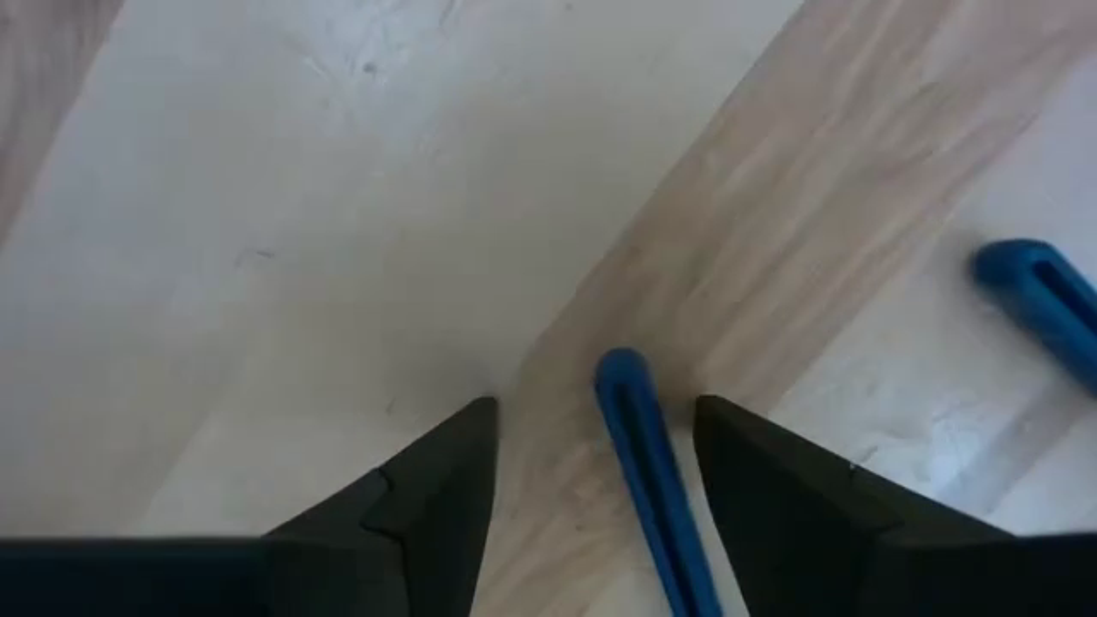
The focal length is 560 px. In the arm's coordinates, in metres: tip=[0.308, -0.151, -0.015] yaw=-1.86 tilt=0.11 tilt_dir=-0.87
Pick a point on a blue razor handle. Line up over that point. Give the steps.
Blue razor handle: pixel (648, 472)
Going straight down, the gripper lands at: (603, 410)
Offset right in the image ≈ 0.009 m
Offset up in the image ≈ -0.013 m
Image right, in the arm's axes = (cos(yaw), sin(yaw)) = (cos(-1.86), sin(-1.86)) = (-0.285, -0.958)
Image up, in the arm's axes = (-sin(yaw), cos(yaw)) = (0.958, -0.285)
Move = offset right * image right + offset up * image up = 0.009 * (-0.285, -0.958) + (-0.013) * (0.958, -0.285) = (-0.015, -0.005) m
Goal = tip + move = (0.308, -0.151) + (-0.015, -0.005) = (0.293, -0.156) m
Distance to move = sqrt((-0.015)^2 + (-0.005)^2) = 0.016 m
Lined up before moving (within 0.02 m)? 0.016 < 0.02, so yes
